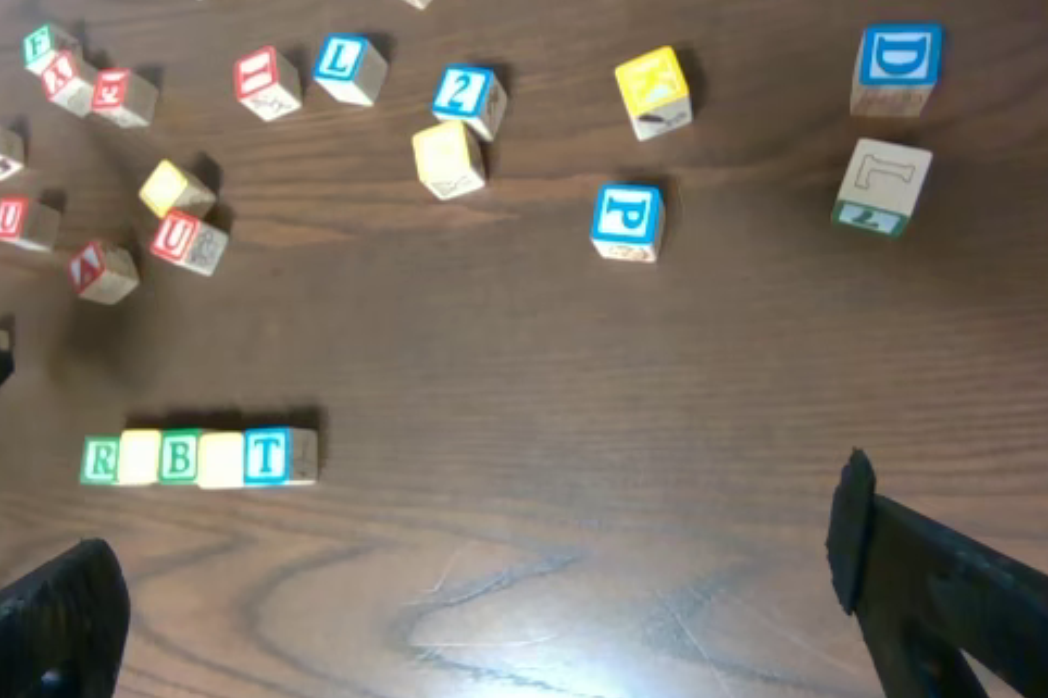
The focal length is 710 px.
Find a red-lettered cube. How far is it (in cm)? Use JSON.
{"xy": [190, 242], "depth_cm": 43.9}
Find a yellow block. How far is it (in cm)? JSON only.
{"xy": [653, 88], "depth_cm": 35.2}
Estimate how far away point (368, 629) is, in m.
0.375
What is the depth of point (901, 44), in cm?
31.4
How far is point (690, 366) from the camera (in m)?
0.347
